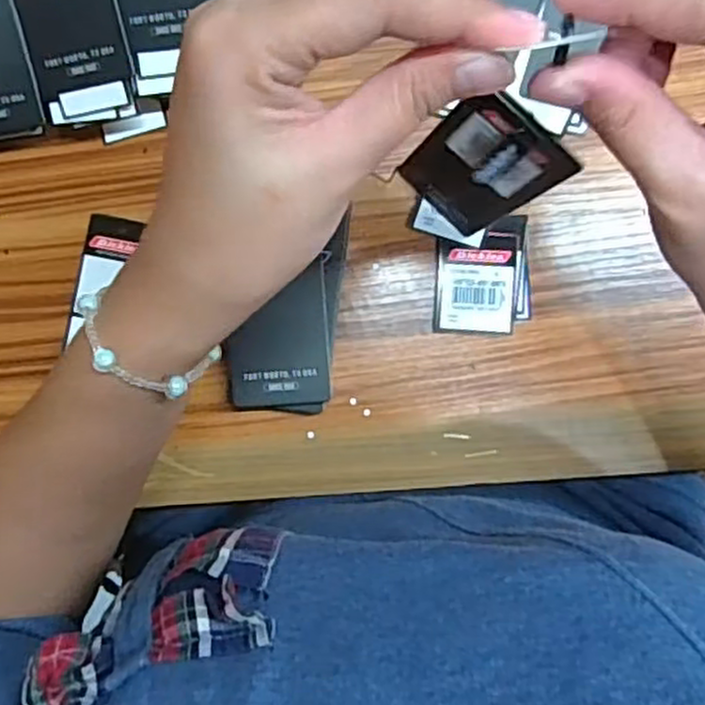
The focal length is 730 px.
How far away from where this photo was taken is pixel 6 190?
1.237 ft

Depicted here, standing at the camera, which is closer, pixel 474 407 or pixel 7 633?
pixel 7 633

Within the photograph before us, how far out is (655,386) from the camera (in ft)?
1.266

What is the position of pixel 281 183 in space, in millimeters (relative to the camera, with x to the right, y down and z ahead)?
(-19, -44, 185)

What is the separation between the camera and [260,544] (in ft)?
0.878

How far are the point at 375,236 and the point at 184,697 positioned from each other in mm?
241

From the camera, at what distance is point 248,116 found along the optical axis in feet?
0.572

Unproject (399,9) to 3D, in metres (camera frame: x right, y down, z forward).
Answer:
(0.010, -0.079, 0.166)

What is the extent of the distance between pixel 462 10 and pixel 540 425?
0.254m

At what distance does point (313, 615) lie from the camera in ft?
0.788

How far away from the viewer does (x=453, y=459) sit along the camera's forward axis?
0.386m

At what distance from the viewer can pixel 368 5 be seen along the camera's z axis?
16.5cm

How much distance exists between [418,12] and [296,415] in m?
0.244

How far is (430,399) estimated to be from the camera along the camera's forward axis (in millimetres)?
383

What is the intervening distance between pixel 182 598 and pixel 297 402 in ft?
0.472

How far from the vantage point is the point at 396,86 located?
18.3 cm

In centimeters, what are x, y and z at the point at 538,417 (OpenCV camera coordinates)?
(9.0, 3.1, 38.4)

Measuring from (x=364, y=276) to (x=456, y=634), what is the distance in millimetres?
191

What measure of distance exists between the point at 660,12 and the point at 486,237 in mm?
206
